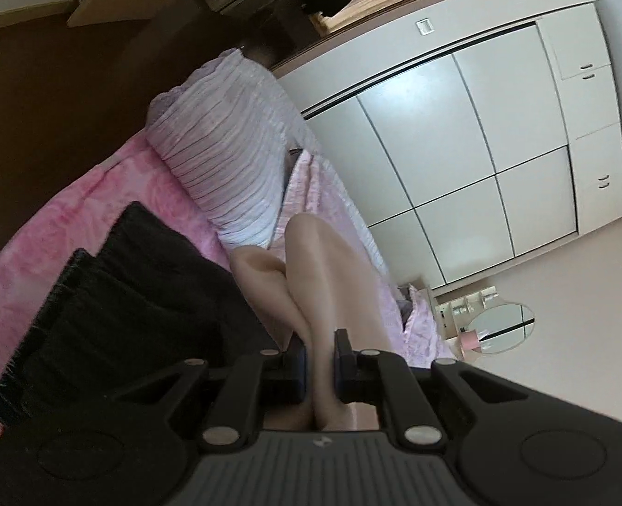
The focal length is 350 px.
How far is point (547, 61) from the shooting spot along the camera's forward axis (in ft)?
5.063

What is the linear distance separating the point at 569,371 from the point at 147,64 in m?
3.053

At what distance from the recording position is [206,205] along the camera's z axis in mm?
583

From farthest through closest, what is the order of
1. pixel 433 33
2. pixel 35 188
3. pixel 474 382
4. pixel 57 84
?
pixel 433 33 > pixel 57 84 > pixel 35 188 > pixel 474 382

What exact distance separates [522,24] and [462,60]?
0.497 metres

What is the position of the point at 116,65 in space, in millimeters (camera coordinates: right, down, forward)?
(-884, -842, 1200)

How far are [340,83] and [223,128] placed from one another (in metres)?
1.552

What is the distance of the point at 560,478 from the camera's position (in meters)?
0.038

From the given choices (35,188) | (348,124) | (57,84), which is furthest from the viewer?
(348,124)

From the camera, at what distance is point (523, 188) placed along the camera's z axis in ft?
6.997

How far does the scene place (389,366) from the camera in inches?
3.66

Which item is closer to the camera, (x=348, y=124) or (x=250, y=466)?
(x=250, y=466)

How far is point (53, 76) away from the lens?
0.873m

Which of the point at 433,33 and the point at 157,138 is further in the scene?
the point at 433,33

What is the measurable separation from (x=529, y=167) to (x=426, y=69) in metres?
1.034

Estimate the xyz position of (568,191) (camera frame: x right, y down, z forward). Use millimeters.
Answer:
(1983, -476, 2081)

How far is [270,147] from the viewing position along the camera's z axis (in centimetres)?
70.0

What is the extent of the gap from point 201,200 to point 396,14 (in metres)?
1.701

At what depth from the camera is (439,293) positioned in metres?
2.776

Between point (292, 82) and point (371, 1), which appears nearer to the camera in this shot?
point (292, 82)

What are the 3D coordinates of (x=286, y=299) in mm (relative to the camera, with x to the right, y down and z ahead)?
(-10, 19, 142)

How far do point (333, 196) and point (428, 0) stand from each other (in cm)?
154.2

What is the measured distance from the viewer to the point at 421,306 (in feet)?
4.017
